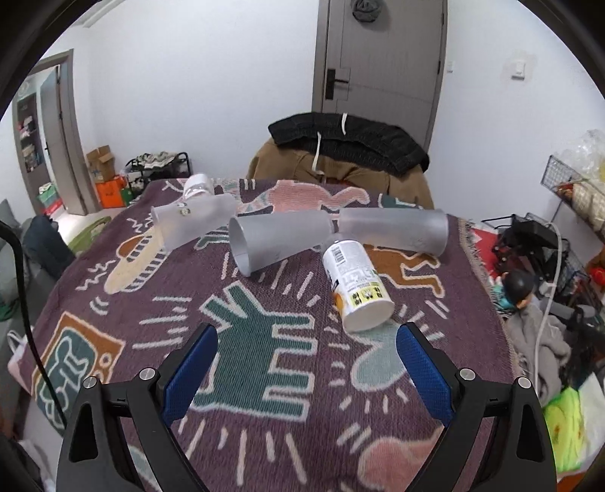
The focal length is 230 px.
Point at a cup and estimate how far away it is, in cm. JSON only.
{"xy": [280, 242], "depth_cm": 30.9}
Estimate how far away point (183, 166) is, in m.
1.62
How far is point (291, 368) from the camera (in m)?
0.23
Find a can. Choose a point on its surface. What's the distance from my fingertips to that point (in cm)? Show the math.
Where the fingertips would meet: at (307, 324), depth ≈ 12.9 cm
Can: at (357, 288), depth ≈ 24.6 cm
Forward = object depth - fingertip depth = 24.6 - 12.9 = 11.7 cm
Right of the fingertips ≈ 5.5 cm
Down from the fingertips ≈ -0.6 cm
Total distance = √(forward² + right² + down²) = √(11.7² + 5.5² + (-0.6)²) = 12.9 cm
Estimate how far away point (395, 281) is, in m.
0.33
